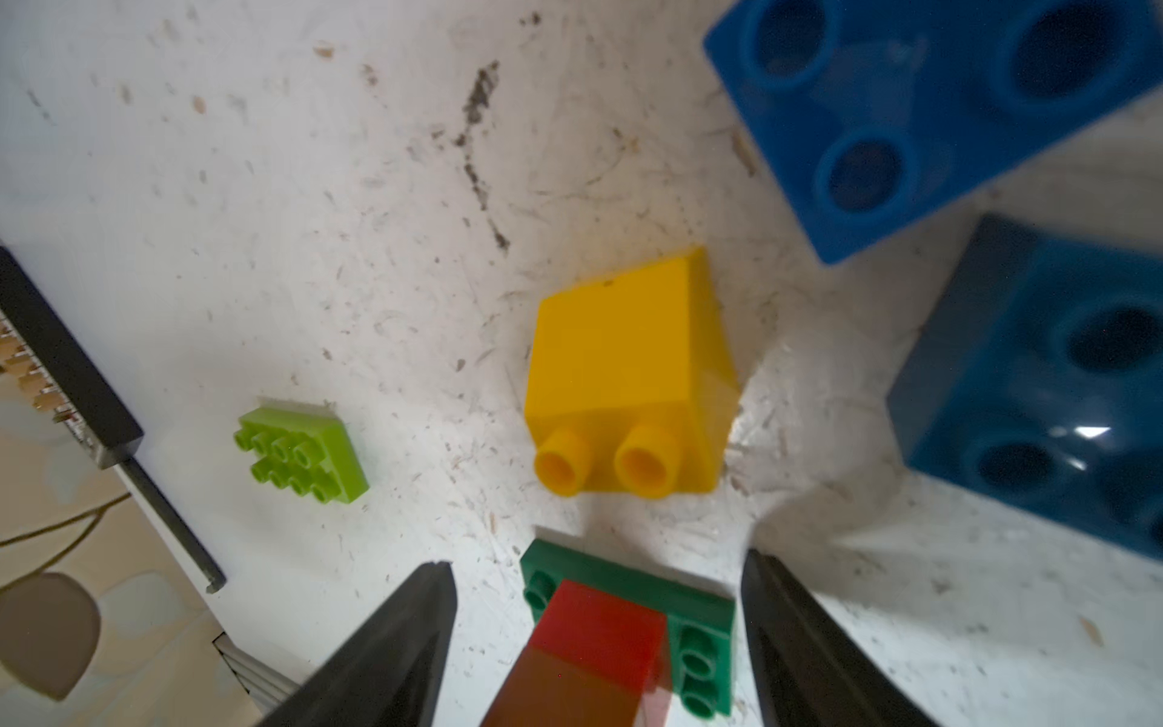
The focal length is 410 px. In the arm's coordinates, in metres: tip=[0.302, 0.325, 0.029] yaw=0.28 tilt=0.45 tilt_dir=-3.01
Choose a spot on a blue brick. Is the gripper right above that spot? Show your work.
Blue brick: at (894, 99)
Where the gripper would land: (629, 516)
Offset right in the picture ≈ 0.036 m
Offset up in the picture ≈ 0.090 m
Picture right, in the arm's axes = (cos(yaw), sin(yaw)) = (cos(0.28), sin(0.28)) = (0.961, 0.276)
Picture up, in the arm's axes = (-sin(yaw), cos(yaw)) = (-0.276, 0.961)
Move = offset right × picture right + offset up × picture up = 0.036 × (0.961, 0.276) + 0.090 × (-0.276, 0.961) = (0.010, 0.096) m
Target = tip + move = (0.302, 0.325) + (0.010, 0.096) = (0.312, 0.421) m
Distance to move = √(0.010² + 0.096²) = 0.097 m
Lined up (within 0.02 m)? 0.097 ≥ 0.02, so no
